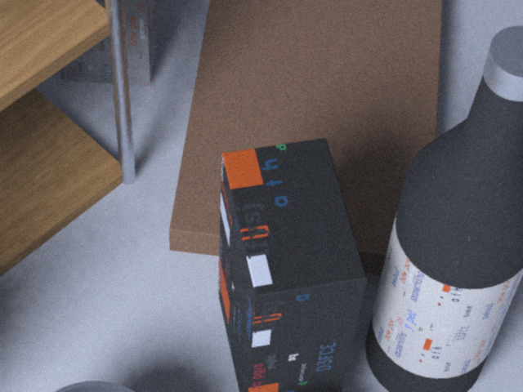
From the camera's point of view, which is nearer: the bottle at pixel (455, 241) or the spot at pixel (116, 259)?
The bottle at pixel (455, 241) sits closer.
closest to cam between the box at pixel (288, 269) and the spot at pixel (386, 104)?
Pretty sure it's the box at pixel (288, 269).
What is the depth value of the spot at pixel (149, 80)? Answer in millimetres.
It's roughly 934 millimeters from the lens.
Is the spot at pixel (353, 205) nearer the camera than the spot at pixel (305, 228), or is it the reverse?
The spot at pixel (305, 228) sits closer.
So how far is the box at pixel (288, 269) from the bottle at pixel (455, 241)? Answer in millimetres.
Best guess: 88 millimeters.
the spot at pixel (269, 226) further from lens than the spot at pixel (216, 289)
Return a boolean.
false
